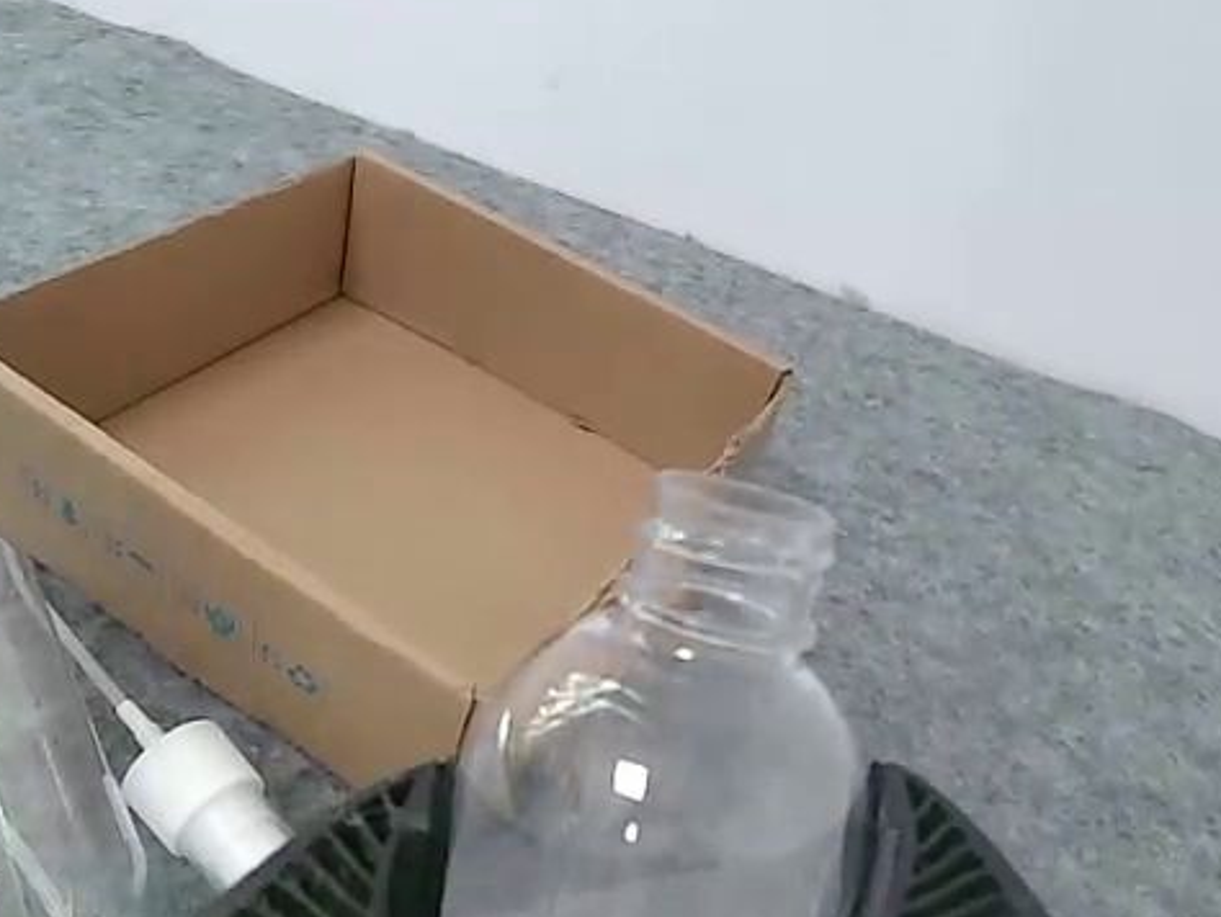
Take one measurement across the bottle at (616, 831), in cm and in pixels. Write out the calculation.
True size ≈ 4.0 cm
Edge pixels: (455, 818), (840, 851)
Size in the image = sqrt((840 - 455)^2 + (851 - 818)^2) = 386 px
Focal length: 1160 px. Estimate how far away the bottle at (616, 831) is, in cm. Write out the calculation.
Distance = focal length * true size / size in the image = 1160 * 4.0 / 386 = 12.0 cm
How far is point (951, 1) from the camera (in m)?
0.401
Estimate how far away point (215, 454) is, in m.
0.326
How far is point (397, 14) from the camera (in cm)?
47.0
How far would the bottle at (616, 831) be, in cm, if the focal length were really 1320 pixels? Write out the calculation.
Distance = focal length * true size / size in the image = 1320 * 4.0 / 386 = 13.7 cm
